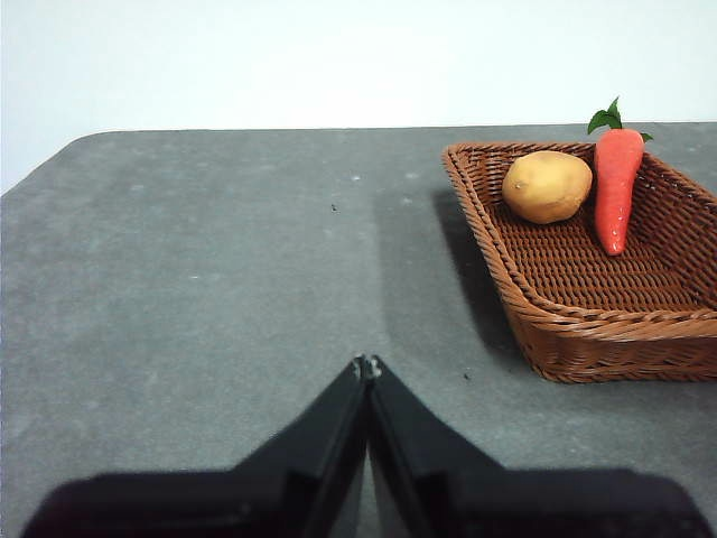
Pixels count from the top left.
Turn this picture through a half turn: is the potato then on the right or left of it?
(A) right
(B) left
B
Looking at this photo's reflection in a mirror, which side of the picture is the potato on, left or right?
(A) right
(B) left
B
If a crop mistakenly cut the part of the basket at (596, 316) out of the photo, which half was removed, left or right?
(A) right
(B) left
A
To set a sponge in the same half of the image as the part of the basket at (596, 316), should the robot put it in the left or right half?
(A) left
(B) right
B
